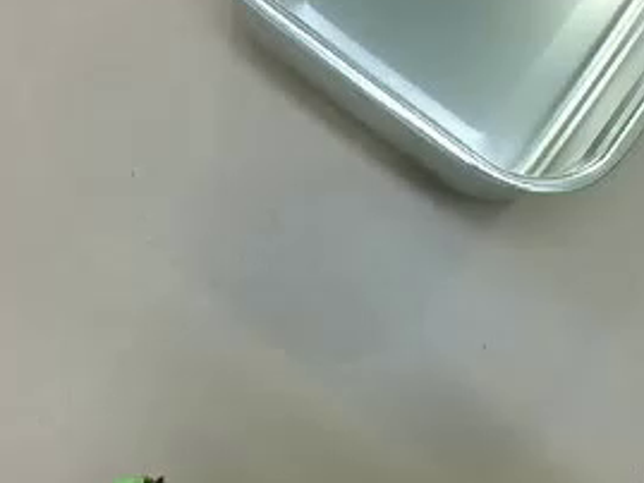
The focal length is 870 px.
Is the camera more than 10 centimeters away from the point at (350, 383)? True or false? -> true
How far is the point at (465, 130) from me, looking through this camera? -> 26.3 centimeters.
Is distance camera to the point at (496, 156) smaller than 15 centimeters? True or false? -> false
What distance separates the point at (338, 309) from the camera? -> 25.4 centimeters or so.
